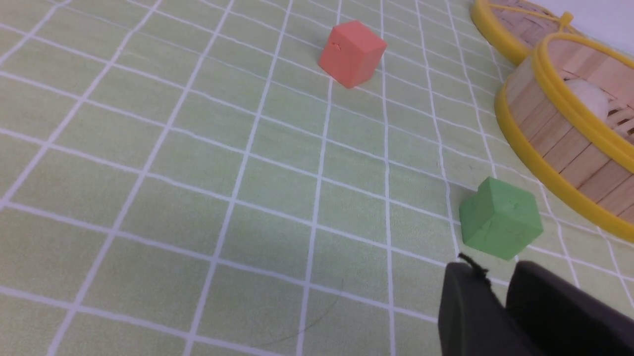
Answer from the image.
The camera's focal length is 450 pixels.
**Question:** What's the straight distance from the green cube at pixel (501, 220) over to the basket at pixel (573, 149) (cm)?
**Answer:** 13

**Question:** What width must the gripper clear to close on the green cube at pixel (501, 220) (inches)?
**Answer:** 2

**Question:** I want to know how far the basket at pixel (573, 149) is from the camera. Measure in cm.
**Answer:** 36

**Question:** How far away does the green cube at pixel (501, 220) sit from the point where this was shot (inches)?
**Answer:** 11

